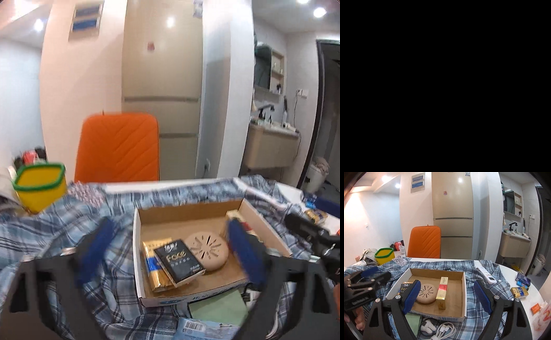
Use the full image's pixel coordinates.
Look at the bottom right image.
### Verify: width of the red-and-gold carton located at [442, 291] > 9.5 mm?
yes

